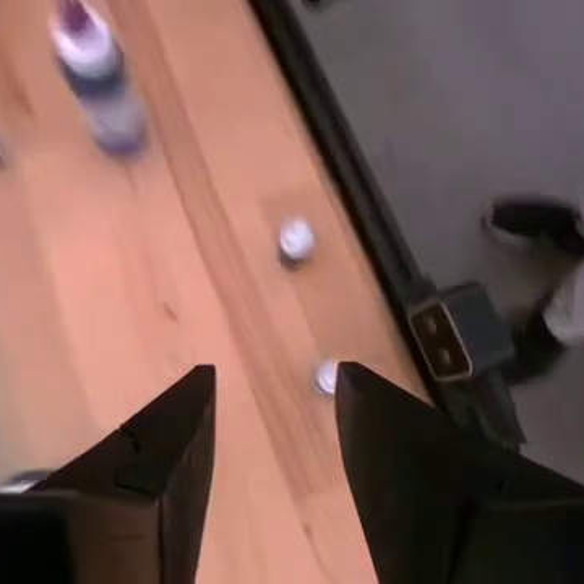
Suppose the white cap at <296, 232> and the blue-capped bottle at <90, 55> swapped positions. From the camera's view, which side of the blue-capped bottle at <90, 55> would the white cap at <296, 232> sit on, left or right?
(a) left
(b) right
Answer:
(a)
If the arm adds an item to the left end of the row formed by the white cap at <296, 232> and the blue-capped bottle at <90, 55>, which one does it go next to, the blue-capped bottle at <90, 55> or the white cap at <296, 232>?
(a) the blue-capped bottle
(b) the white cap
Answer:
(a)
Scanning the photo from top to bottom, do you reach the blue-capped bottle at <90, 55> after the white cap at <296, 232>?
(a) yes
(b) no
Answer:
(b)
